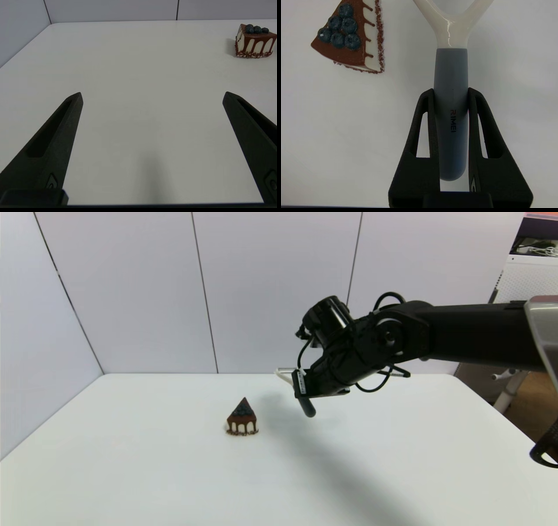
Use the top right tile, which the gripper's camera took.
How far from the peeler seen at (450, 115) is the spot at pixel (363, 59)? In centimeters, please. 11.2cm.
Give me the depth of the spot at pixel (526, 152). In centimeters, please. 19.3cm.
How far does the camera sit from the peeler seen at (450, 115)? In centimeters, please. 12.6cm.
For the spot at pixel (405, 20) and the spot at pixel (536, 11), how much farther from the camera is the first? In centimeters, please. 3.9cm.
